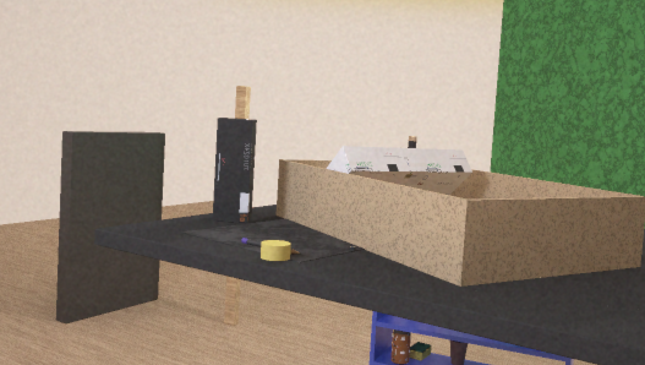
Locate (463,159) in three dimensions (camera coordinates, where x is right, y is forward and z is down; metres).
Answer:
(0.295, 1.383, -0.047)

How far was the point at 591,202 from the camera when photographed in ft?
3.380

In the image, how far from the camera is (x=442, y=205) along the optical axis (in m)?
0.950

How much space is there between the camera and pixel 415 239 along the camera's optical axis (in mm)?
1006

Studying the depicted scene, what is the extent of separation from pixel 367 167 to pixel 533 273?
1.278ft

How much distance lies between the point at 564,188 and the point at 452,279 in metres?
0.433

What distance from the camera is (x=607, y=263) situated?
1067 millimetres

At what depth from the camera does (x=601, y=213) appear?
3.428ft

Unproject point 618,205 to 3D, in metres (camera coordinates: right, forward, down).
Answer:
(0.483, 1.064, 0.037)

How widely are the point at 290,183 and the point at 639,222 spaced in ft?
2.176

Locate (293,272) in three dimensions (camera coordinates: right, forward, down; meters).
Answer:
(-0.041, 0.949, 0.127)

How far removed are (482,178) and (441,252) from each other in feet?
1.732

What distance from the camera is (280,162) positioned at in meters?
1.417

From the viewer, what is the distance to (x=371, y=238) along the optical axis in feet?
3.648

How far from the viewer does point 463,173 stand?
1365mm

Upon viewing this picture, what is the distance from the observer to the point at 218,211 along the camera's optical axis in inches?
51.93
